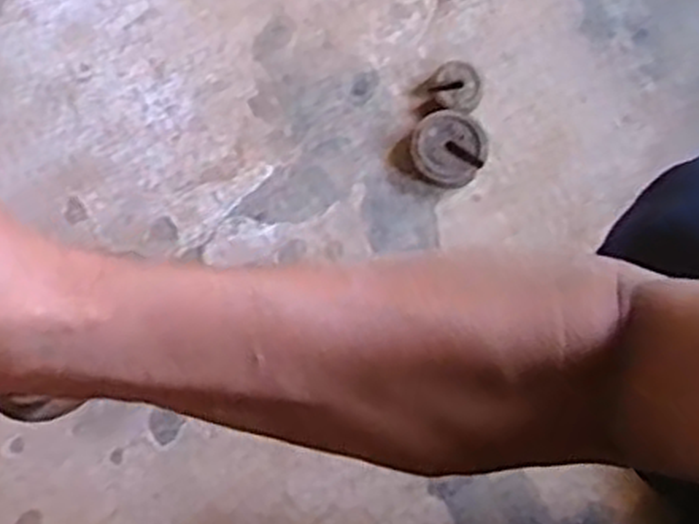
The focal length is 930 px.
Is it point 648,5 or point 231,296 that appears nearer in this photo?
point 231,296

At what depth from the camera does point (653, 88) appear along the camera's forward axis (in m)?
0.851

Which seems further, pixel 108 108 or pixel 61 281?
pixel 108 108

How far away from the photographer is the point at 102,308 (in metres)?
0.289

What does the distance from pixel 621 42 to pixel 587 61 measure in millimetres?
41

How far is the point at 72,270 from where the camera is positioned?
0.288 m

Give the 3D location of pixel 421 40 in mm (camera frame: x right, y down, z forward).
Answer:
(69, -210, 869)

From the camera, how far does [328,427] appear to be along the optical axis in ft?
1.122

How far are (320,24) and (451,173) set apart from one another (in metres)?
0.196

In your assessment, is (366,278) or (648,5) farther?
(648,5)

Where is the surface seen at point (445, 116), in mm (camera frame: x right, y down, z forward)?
(87, -131, 828)

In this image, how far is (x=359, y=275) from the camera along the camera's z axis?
343mm

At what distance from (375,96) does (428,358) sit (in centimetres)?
55.2

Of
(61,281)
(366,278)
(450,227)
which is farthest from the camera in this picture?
(450,227)

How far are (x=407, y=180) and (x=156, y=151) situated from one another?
0.753ft

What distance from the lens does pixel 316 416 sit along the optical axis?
337mm

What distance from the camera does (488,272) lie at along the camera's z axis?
352 mm

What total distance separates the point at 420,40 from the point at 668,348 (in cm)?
59.7

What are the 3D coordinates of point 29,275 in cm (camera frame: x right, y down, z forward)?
(-9.4, 0.4, 27.6)

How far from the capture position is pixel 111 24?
0.882 meters

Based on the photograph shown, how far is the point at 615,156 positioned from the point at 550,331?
1.751ft

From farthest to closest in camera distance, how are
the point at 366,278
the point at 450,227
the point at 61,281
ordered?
the point at 450,227 > the point at 366,278 > the point at 61,281

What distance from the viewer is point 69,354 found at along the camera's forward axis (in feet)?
0.937
